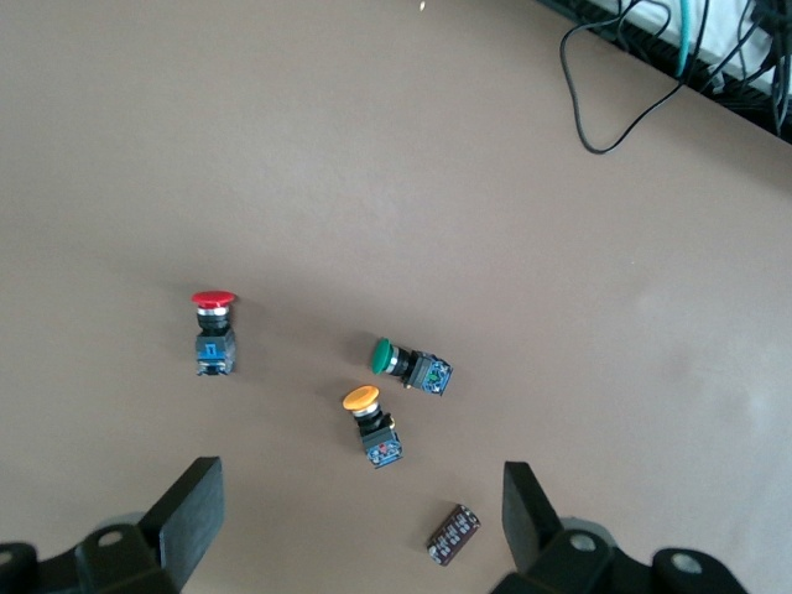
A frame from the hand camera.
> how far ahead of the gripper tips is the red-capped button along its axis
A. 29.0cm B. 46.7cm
A.
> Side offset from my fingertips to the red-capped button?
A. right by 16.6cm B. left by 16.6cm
B.
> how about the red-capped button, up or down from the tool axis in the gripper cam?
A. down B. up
B.
